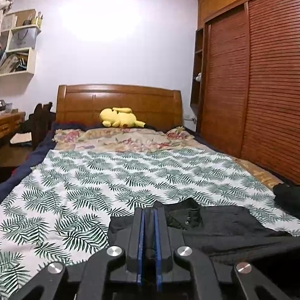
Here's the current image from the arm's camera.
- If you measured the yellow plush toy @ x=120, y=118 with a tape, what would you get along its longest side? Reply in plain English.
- close to 0.40m
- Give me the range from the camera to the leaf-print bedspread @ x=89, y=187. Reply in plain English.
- I'd say 0.76m.
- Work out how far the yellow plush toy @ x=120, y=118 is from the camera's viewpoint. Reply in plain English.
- Roughly 1.91m.
